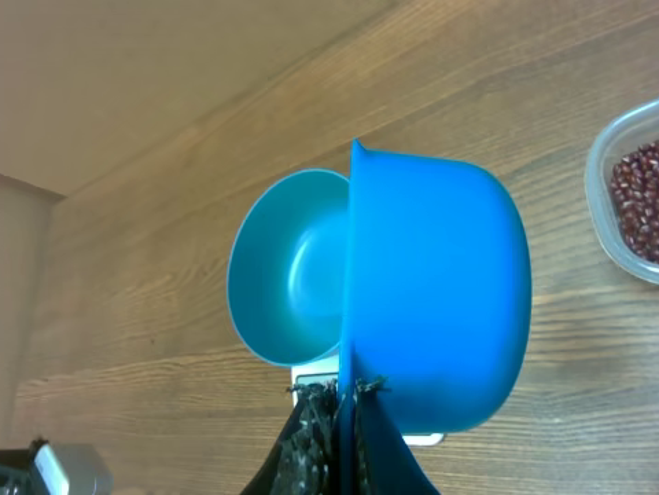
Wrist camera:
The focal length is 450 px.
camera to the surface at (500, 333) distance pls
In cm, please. The depth is 9.7 cm.
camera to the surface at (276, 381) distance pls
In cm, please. The depth is 48.8 cm.
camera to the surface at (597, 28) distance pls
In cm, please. The depth is 36.9 cm.
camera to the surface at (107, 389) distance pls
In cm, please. The depth is 68.5 cm.
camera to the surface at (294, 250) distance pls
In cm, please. The depth is 45.1 cm.
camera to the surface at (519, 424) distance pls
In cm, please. The depth is 33.2 cm.
